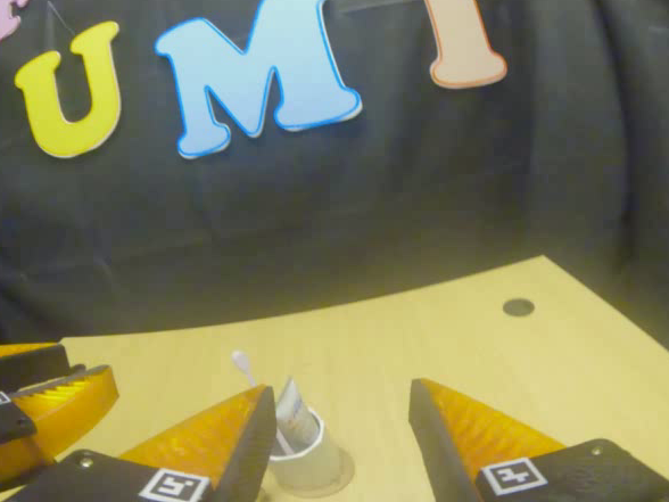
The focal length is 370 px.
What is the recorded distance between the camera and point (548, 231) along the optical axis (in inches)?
25.07

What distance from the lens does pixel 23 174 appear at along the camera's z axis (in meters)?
0.629

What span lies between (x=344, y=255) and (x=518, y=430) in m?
0.574

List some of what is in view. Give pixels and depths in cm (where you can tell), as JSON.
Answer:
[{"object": "pale toothbrush", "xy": [244, 365]}, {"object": "clear round coaster", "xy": [341, 477]}, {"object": "wooden desktop", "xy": [512, 356], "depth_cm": 42.3}, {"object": "white toothpaste tube", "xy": [291, 402]}]

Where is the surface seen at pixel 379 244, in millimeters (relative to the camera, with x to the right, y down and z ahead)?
(79, -15, 653)

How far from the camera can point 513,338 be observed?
0.457 meters

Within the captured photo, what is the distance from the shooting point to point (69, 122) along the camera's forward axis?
59.1 cm

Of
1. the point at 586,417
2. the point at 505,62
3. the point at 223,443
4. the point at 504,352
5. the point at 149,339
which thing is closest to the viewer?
the point at 223,443

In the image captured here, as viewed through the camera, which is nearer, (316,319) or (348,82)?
(348,82)

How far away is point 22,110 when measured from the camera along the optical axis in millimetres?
571

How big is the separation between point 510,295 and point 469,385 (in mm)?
224

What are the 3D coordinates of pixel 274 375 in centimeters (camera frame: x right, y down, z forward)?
(-8.4, 20.0, 50.4)

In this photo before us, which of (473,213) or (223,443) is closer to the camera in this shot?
(223,443)

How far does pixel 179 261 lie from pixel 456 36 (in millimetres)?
690

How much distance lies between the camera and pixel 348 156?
1.956ft

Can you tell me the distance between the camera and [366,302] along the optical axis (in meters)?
0.658

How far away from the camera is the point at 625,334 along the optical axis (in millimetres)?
377

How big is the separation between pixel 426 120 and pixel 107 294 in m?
0.776
